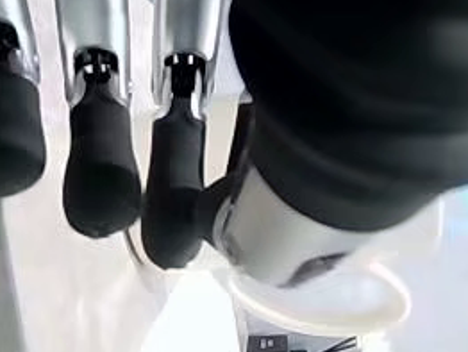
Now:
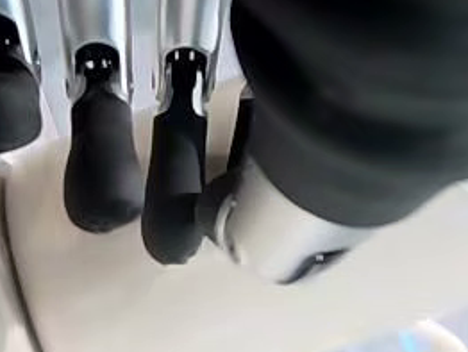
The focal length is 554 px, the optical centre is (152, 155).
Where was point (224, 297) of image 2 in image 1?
hidden
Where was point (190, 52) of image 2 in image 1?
on the gripper
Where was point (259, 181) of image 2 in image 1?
on the gripper
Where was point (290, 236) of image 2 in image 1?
on the gripper
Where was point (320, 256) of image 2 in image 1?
on the gripper
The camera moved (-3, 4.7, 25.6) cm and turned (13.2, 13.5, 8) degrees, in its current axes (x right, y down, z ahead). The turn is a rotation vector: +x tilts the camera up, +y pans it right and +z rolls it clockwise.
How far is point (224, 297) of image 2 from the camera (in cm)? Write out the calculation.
Match in image 1: hidden, so can't triangulate
Estimated depth: about 15.6 cm
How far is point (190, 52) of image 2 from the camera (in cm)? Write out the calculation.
Match in image 1: it moves with the camera, so can't triangulate
Estimated depth: about 14.3 cm
